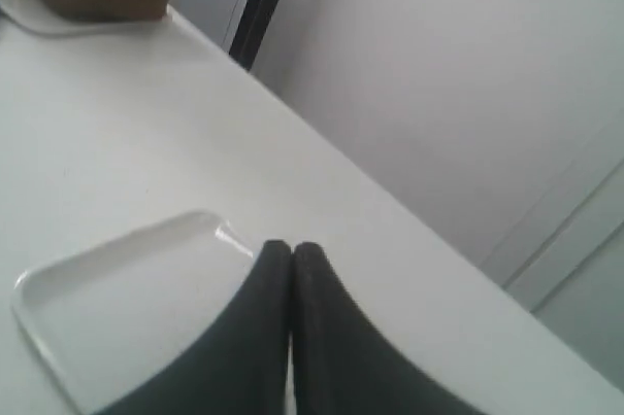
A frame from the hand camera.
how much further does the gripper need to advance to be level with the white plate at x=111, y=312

20.2 cm

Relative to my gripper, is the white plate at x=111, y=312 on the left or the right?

left

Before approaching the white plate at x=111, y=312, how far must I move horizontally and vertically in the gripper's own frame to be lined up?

12.7 cm to the left, then 16.8 cm down

